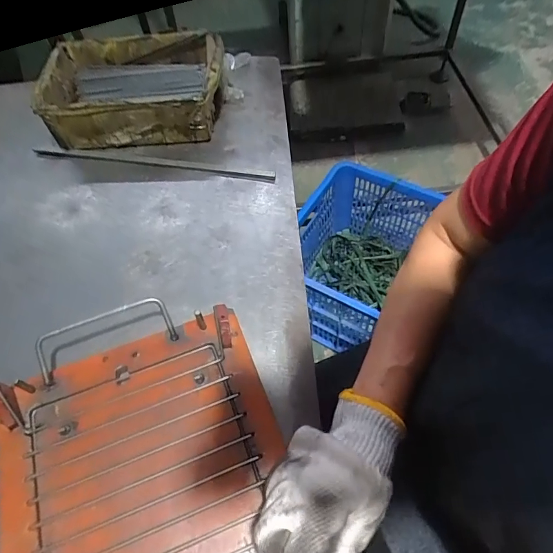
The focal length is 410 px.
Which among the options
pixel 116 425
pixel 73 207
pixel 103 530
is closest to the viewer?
pixel 103 530

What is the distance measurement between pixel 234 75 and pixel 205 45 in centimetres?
6.9

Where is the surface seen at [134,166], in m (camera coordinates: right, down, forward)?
(-0.198, -0.153, 0.577)

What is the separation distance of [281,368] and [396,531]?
0.187 m

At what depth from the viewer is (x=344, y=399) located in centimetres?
35.9

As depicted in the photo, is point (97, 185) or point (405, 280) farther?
point (97, 185)

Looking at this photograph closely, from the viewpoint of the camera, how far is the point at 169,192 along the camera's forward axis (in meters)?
0.549

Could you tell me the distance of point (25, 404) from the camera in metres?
0.399

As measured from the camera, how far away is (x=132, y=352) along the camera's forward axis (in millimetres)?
425

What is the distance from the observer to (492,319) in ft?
0.929

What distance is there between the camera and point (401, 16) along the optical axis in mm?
1410

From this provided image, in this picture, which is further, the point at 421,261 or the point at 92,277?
the point at 92,277

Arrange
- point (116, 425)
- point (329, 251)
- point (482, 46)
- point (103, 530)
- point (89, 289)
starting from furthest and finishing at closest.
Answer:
point (482, 46) > point (329, 251) > point (89, 289) > point (116, 425) > point (103, 530)

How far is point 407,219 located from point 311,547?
1.057 m

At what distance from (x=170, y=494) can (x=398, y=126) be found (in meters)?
1.460

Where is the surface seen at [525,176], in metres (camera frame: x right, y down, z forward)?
(0.166, -0.067, 0.276)

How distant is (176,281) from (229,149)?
221 millimetres

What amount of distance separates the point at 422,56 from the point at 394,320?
1464 mm

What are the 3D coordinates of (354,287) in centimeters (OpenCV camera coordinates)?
(22.1, 3.2, 117.8)

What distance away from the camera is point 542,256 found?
0.852ft

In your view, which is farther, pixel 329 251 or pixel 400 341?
pixel 329 251

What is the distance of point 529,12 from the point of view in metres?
1.639

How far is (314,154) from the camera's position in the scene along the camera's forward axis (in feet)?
5.060
